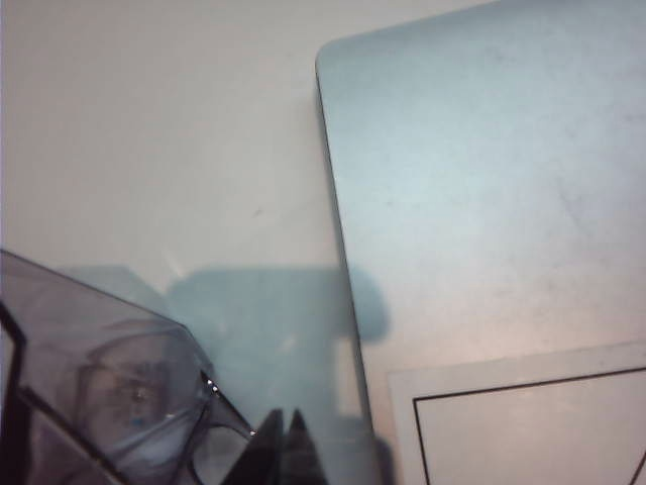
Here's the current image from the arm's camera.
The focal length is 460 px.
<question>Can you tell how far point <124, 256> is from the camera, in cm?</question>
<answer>20.2 cm</answer>
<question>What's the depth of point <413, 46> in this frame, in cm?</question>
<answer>18.0 cm</answer>
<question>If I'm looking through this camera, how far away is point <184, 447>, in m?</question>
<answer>0.168 m</answer>
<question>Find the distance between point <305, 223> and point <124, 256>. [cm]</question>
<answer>8.2 cm</answer>
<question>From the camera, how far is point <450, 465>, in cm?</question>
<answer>14.0 cm</answer>
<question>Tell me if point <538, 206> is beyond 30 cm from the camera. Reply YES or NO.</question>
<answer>NO</answer>
